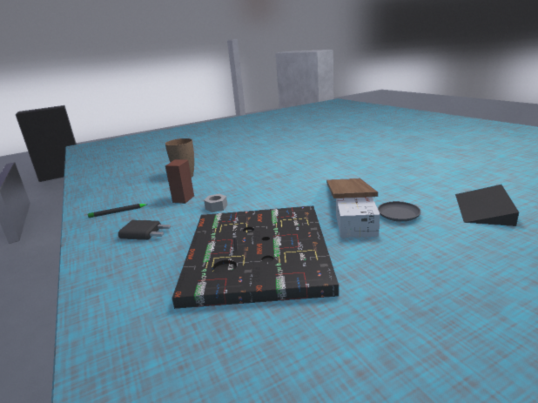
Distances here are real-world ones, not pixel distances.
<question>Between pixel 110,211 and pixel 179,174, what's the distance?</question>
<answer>5.2 in</answer>
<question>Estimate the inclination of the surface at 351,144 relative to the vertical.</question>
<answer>90 degrees</answer>
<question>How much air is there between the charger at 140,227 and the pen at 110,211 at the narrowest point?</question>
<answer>2.6 in</answer>
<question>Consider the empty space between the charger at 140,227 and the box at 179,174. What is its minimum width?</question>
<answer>3.3 in</answer>
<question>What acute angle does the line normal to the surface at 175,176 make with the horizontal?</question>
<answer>1 degree</answer>
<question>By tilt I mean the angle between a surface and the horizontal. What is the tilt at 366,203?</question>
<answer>0 degrees</answer>
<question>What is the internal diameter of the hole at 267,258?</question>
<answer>0.6 in</answer>
